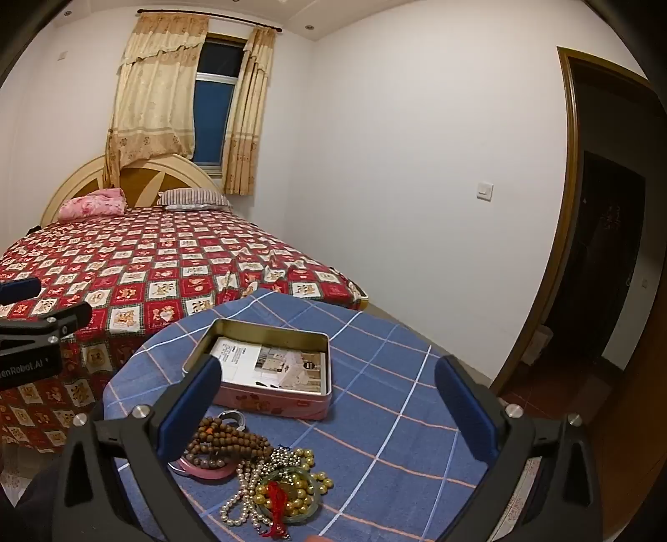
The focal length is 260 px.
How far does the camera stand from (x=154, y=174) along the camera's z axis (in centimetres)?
171.9

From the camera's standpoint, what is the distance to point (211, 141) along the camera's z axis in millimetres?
1995

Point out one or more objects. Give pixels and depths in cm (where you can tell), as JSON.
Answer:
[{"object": "open tin box", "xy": [267, 367], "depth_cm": 39.2}, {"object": "tabletop", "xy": [375, 417], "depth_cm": 32.4}, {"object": "pearl strand", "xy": [242, 500]}, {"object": "green bangle", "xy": [292, 496]}, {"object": "pink bangle", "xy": [208, 474]}]

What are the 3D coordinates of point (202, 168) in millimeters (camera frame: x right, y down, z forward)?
(-1170, -1104, 2041)

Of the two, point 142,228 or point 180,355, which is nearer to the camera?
point 180,355

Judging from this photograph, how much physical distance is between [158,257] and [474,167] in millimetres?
1554

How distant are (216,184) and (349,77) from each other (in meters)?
1.593

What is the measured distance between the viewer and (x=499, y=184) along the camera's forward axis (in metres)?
1.035

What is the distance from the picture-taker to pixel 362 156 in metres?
1.764

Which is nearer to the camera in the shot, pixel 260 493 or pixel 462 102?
pixel 260 493

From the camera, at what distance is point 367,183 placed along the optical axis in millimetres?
1771

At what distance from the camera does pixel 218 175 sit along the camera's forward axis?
6.994 ft

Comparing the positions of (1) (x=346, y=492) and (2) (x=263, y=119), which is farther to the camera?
(2) (x=263, y=119)

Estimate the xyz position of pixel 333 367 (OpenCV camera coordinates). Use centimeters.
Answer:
(1.3, 14.2, 42.2)

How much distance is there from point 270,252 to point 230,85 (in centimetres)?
215.9

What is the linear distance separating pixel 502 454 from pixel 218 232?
1355 millimetres

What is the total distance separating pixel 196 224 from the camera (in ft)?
4.445

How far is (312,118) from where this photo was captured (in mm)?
2184
